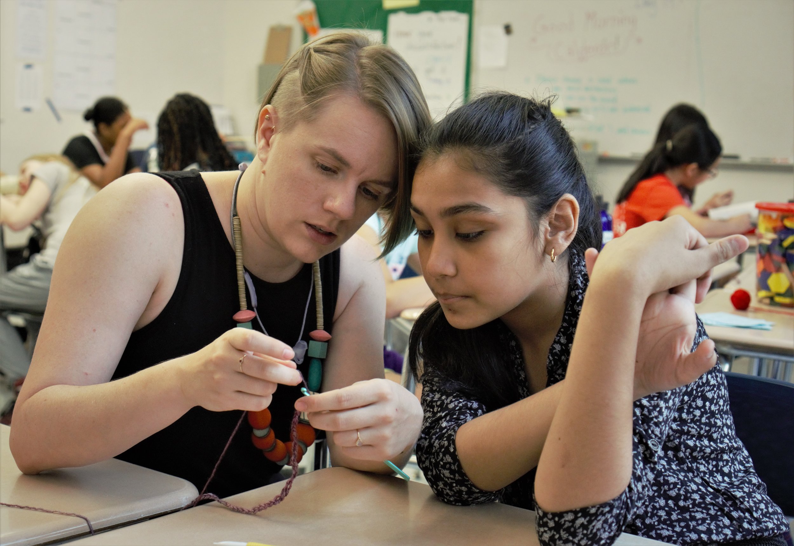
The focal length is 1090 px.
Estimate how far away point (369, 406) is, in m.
1.015
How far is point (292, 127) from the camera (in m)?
1.156
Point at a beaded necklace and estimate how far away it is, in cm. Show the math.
Position in the image: (299, 349)
Edge pixels: (247, 165), (297, 461)
Apparent size = √((297 − 247)² + (461 − 165)²) = 300 px
Actual size ≈ 32.9 cm
Distance from the camera = focal length × actual size / apparent size = 1090 × 32.9 / 300 = 119.5 cm
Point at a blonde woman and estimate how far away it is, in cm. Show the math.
Position in the image: (188, 290)
Edge pixels: (36, 471), (413, 77)
Apparent size = √((413 − 36)² + (471 − 77)²) = 545 px
Actual size ≈ 57.2 cm
Distance from the camera = focal length × actual size / apparent size = 1090 × 57.2 / 545 = 114.4 cm
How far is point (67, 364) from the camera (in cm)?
106.6
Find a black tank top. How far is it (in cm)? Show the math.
Position in the image: (203, 326)
Edge pixels: (201, 178), (208, 490)
Apparent size = √((208 − 201)² + (490 − 178)²) = 312 px
Actual size ≈ 34.2 cm
Distance from the camera = focal length × actual size / apparent size = 1090 × 34.2 / 312 = 119.5 cm
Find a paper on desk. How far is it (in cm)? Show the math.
Position in the image: (735, 321)
Edge pixels: (698, 316), (773, 325)
Apparent size = √((773 − 698)² + (325 − 316)²) = 76 px
Actual size ≈ 12.5 cm
Distance from the camera = focal length × actual size / apparent size = 1090 × 12.5 / 76 = 179.3 cm
